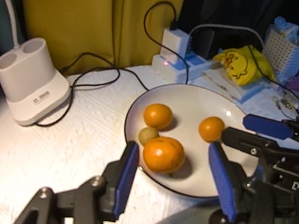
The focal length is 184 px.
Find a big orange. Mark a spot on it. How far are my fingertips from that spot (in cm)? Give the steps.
Where the fingertips would meet: pixel (172, 148), depth ≈ 13.1 cm
Big orange: pixel (163, 155), depth ≈ 17.2 cm
Forward = object depth − fingertip depth = 17.2 − 13.1 = 4.1 cm
Right of the fingertips ≈ -0.8 cm
Down from the fingertips ≈ 1.8 cm
Total distance = √(forward² + right² + down²) = √(4.1² + (-0.8)² + 1.8²) = 4.5 cm
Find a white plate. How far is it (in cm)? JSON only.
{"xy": [199, 105], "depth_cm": 28.7}
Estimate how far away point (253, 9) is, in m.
0.519
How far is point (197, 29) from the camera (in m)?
0.353
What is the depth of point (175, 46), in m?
0.314
